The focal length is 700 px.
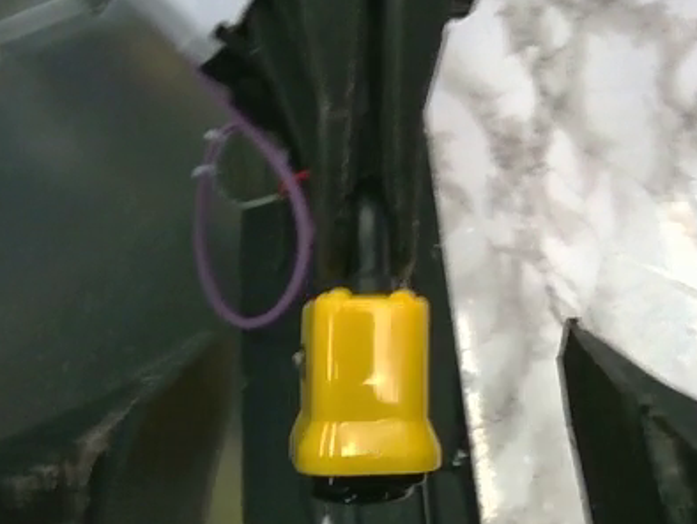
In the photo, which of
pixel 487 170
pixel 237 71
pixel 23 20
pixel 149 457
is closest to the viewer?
pixel 149 457

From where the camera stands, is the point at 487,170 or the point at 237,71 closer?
the point at 237,71

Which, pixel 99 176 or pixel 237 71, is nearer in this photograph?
pixel 237 71

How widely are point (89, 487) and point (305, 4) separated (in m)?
0.09

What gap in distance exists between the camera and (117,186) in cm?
64.6

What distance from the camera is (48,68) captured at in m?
0.76

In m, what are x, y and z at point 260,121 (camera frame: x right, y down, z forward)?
(-0.059, -0.097, 0.486)

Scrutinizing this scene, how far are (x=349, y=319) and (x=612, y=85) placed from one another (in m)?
0.42

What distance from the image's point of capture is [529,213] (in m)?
0.47

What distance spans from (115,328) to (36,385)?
8.2cm

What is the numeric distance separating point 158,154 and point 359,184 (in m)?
0.53

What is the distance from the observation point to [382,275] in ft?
0.47

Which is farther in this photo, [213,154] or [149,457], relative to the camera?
[213,154]

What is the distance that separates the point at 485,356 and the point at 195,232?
264 millimetres

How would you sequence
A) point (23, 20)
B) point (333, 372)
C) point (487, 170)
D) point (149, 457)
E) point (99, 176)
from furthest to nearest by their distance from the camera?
point (23, 20) → point (99, 176) → point (487, 170) → point (333, 372) → point (149, 457)

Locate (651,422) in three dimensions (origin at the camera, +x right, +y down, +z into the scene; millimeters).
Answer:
(40, 21, 89)

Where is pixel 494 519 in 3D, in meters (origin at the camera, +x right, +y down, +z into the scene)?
(0.087, 0.152, 0.405)

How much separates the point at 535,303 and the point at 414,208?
1.040 feet

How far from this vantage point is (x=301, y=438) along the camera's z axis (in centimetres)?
13.4

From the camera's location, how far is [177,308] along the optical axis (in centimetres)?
56.2

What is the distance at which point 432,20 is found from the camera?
5.33 inches

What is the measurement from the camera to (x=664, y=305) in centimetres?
40.9

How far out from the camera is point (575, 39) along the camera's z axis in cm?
50.8
